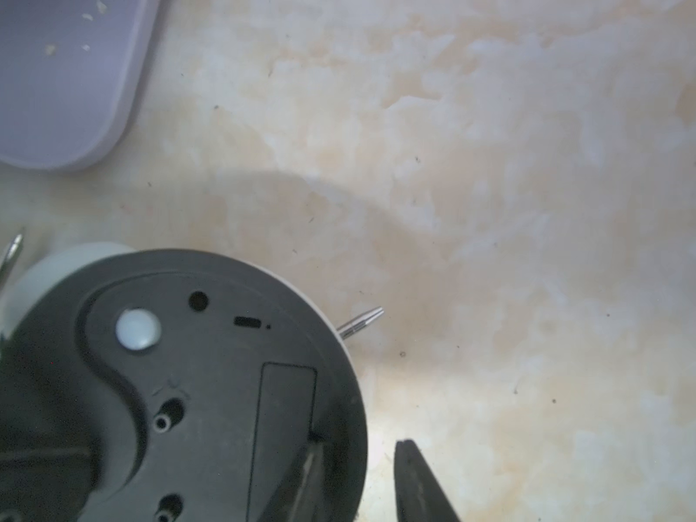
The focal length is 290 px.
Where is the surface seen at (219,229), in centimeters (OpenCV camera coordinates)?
(-6.0, -1.3, 14.0)

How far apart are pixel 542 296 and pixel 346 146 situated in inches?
4.52

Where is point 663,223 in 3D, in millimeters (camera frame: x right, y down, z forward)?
(152, -17, 136)

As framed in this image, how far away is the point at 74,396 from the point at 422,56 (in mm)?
173

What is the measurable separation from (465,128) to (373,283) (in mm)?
80

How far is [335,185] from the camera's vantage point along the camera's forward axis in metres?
0.139

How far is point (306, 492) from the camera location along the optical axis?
0.067 metres

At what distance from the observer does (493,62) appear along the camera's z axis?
137 mm

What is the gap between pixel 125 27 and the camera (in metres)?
0.136

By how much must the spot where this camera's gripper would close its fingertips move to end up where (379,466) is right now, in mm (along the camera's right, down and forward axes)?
(12, 39, 47)

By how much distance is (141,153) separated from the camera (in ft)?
0.457

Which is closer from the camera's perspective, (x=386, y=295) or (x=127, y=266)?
(x=127, y=266)

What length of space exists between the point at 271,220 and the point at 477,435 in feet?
0.459

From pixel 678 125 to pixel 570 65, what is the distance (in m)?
0.059

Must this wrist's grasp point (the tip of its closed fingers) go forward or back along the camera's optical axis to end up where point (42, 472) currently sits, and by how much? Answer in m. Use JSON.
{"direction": "back", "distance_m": 0.025}

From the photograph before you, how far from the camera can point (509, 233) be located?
0.451ft

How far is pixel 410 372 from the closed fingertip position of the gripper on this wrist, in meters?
0.054

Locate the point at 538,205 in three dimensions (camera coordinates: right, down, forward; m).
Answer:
(0.091, -0.024, 0.137)

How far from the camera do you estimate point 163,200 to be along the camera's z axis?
14.0cm

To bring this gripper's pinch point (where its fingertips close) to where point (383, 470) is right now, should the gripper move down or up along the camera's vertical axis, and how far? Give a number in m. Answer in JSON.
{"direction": "down", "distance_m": 0.041}

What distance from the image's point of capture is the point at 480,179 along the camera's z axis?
13.8 centimetres

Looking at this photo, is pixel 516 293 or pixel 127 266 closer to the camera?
pixel 127 266

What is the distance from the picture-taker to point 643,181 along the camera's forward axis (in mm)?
136

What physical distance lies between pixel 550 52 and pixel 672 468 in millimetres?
200

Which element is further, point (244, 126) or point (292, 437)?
point (244, 126)
